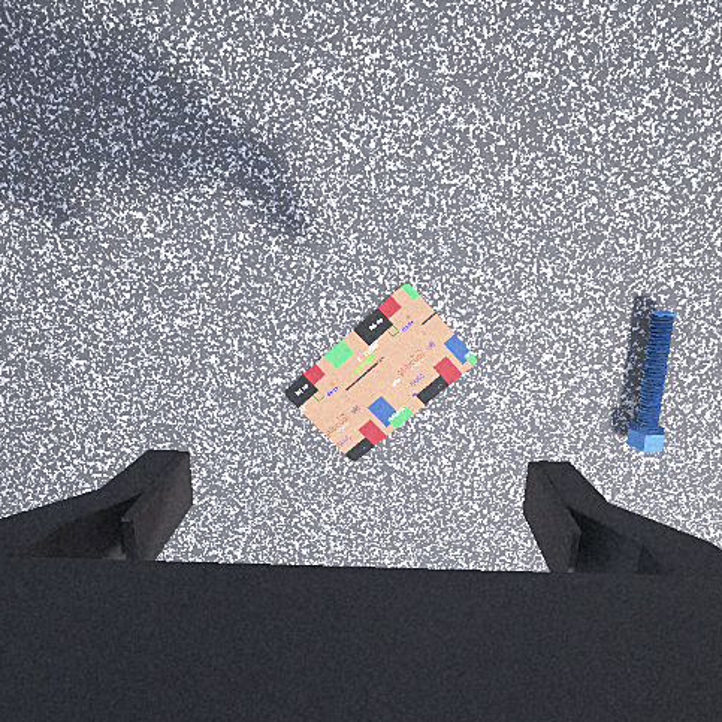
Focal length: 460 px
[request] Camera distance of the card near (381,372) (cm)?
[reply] About 23.4 centimetres
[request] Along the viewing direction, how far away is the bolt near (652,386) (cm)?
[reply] About 21.6 centimetres
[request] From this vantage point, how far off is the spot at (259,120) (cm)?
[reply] About 20.2 centimetres
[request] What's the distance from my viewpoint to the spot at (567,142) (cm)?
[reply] About 19.6 centimetres
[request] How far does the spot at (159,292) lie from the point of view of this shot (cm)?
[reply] About 22.9 centimetres
